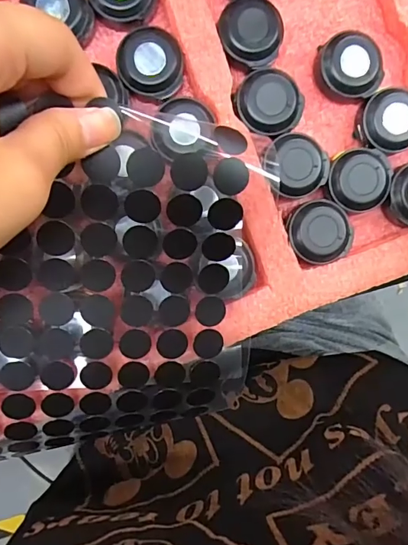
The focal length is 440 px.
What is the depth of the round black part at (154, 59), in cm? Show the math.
Edge pixels: (150, 26), (150, 99)
Physical span ≈ 3.2 cm
Apparent span = 99 - 26 = 73 px
Distance = focal length × physical span / apparent span = 440 × 3.2 / 73 = 19.3 cm
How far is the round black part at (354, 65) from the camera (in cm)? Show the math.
Edge pixels: (352, 30), (352, 99)
Physical span ≈ 3.2 cm
Apparent span = 99 - 30 = 69 px
Distance = focal length × physical span / apparent span = 440 × 3.2 / 69 = 20.4 cm
